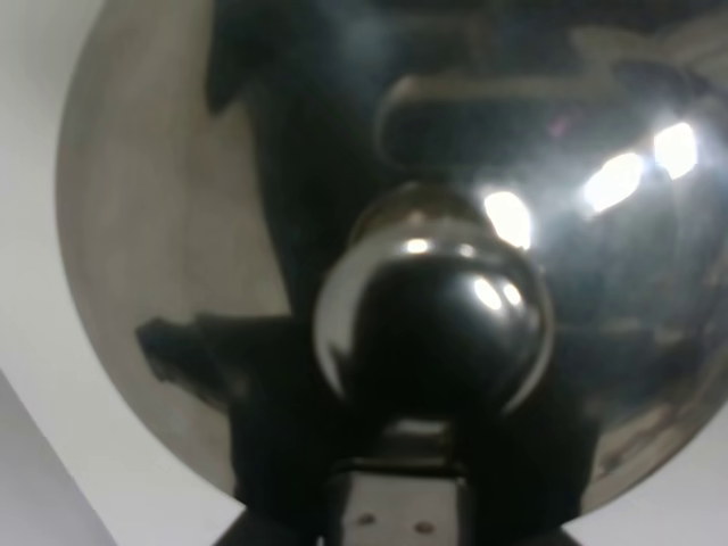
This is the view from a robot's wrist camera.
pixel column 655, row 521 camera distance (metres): 0.281
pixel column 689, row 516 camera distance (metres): 0.274
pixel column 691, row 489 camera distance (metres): 0.266
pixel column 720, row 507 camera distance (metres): 0.266
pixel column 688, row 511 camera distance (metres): 0.273
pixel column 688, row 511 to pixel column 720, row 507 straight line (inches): 0.5
